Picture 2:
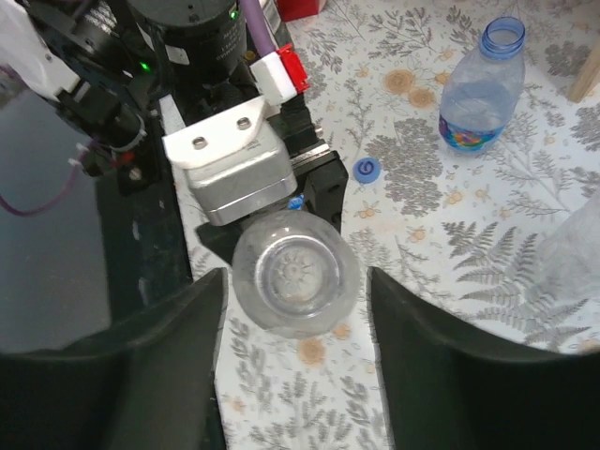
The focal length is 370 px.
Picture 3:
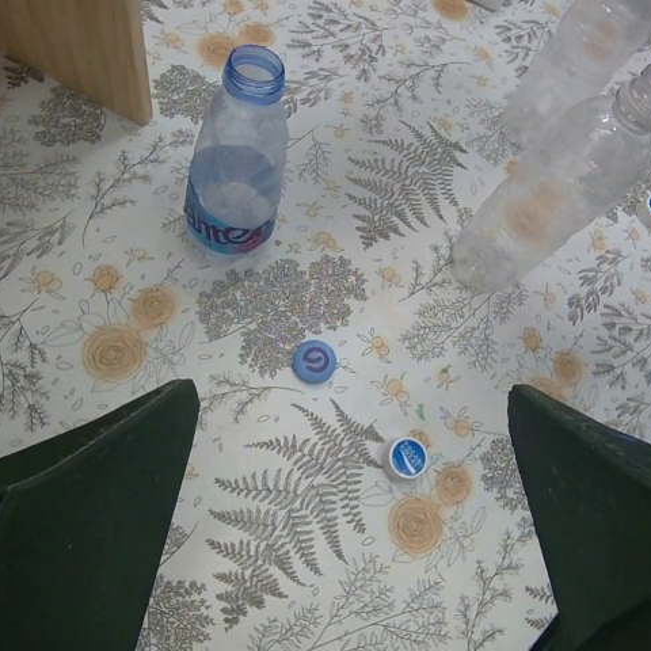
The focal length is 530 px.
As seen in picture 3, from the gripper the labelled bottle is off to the left.
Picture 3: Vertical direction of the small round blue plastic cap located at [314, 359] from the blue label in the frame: down
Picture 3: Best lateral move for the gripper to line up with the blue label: left.
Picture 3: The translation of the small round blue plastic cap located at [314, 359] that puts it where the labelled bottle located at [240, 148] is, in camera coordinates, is 3 centimetres left, 12 centimetres up and 9 centimetres back.
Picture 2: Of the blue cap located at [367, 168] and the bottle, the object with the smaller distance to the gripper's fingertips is the bottle.
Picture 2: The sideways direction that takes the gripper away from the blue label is left.
